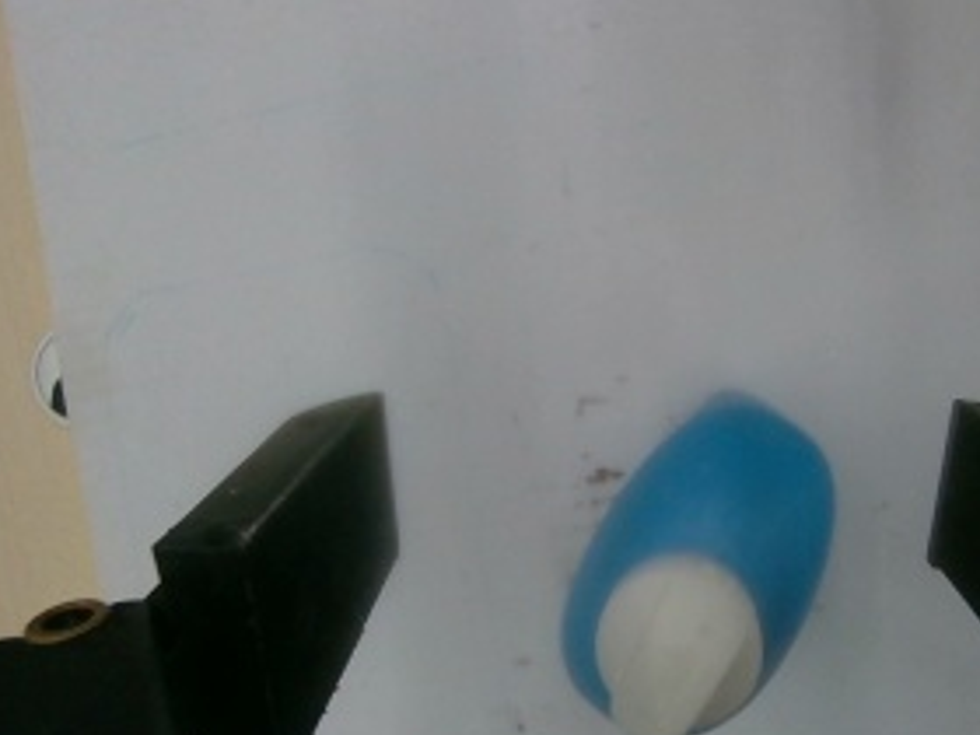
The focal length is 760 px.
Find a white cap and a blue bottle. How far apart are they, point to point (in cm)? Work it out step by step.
White cap: pixel (677, 649), depth ≈ 13.9 cm
Blue bottle: pixel (705, 561), depth ≈ 15.5 cm
Difference in the image plane ≈ 1.5 cm
Depth difference = 15.5 − 13.9 = 1.6 cm
Straight-line distance = √(difference in the image plane² + depth difference²) = √(1.5² + 1.6²) = 2.2 cm
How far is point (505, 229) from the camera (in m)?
0.339
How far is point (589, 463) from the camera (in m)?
0.340
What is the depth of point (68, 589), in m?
0.405
